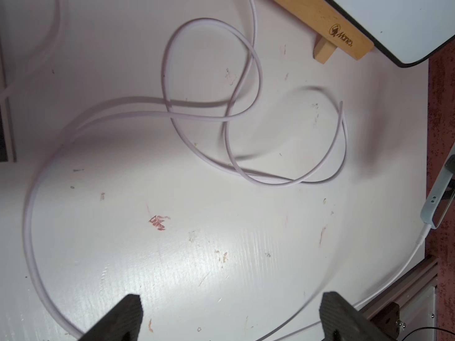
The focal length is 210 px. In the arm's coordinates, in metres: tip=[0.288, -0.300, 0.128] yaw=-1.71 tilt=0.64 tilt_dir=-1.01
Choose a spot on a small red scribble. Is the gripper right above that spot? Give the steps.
Small red scribble: at (158, 223)
Spot straight below the gripper: (170, 233)
Gap right in the picture ≈ -0.011 m
Gap up in the picture ≈ 0.012 m
Picture right, in the arm's axes = (cos(yaw), sin(yaw)) = (cos(-1.71), sin(-1.71)) = (-0.139, -0.990)
Picture up, in the arm's axes = (-sin(yaw), cos(yaw)) = (0.990, -0.139)
Move = gap right × picture right + gap up × picture up = -0.011 × (-0.139, -0.990) + 0.012 × (0.990, -0.139) = (0.013, 0.009) m
Goal = tip + move = (0.288, -0.300) + (0.013, 0.009) = (0.301, -0.291) m
Length of the move = √(0.013² + 0.009²) = 0.016 m
Lined up (within 0.02 m)? 0.016 < 0.02, so yes
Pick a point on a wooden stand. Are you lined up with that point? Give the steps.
Wooden stand: at (341, 35)
Spot straight below the gripper: (170, 233)
Gap right in the picture ≈ 0.164 m
Gap up in the picture ≈ 0.185 m
Picture right, in the arm's axes = (cos(yaw), sin(yaw)) = (cos(-1.71), sin(-1.71)) = (-0.139, -0.990)
Picture up, in the arm's axes = (-sin(yaw), cos(yaw)) = (0.990, -0.139)
Move = gap right × picture right + gap up × picture up = 0.164 × (-0.139, -0.990) + 0.185 × (0.990, -0.139) = (0.160, -0.188) m
Goal = tip + move = (0.288, -0.300) + (0.160, -0.188) = (0.448, -0.488) m
Length of the move = √(0.160² + (-0.188)²) = 0.247 m
Lined up (within 0.02 m)? 0.247 ≥ 0.02, so no
